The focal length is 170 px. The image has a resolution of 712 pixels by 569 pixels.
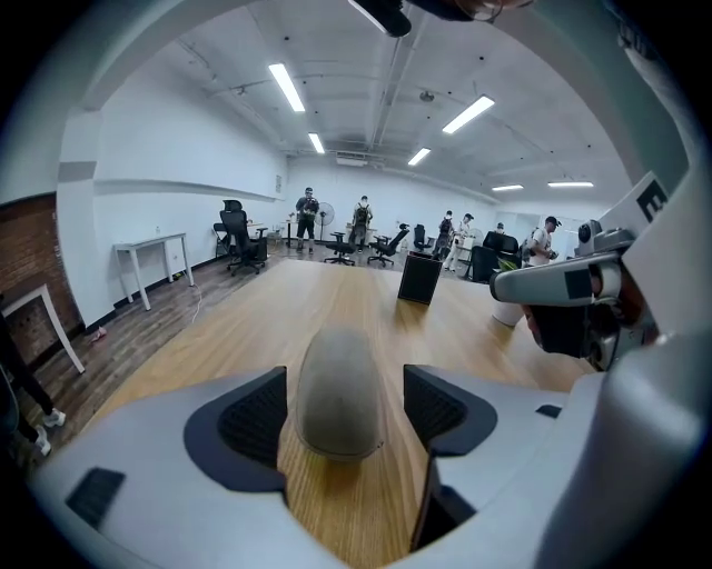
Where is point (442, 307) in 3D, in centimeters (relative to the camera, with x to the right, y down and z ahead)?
(23.3, 6.4, 41.1)

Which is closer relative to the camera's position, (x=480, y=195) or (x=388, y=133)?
(x=388, y=133)

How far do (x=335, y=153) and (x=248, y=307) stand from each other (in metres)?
6.102

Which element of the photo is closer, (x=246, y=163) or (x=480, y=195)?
(x=246, y=163)

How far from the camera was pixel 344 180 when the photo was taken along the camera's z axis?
17.092 feet

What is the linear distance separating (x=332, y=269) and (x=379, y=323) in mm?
343

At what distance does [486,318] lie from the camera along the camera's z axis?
375 millimetres

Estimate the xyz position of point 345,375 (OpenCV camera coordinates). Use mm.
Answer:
(-8, 85, 144)

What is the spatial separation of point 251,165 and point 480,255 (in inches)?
189.65

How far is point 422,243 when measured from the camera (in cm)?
586.2

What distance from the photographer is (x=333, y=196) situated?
5368 mm

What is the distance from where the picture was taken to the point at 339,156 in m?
4.504

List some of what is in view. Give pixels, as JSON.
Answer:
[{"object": "case", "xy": [339, 388]}]

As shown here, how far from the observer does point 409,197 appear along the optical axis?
5383 millimetres

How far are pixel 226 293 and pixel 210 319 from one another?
6.601ft

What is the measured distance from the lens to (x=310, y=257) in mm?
3879

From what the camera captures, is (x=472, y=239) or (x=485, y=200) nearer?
(x=472, y=239)

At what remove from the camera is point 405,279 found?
0.413 m
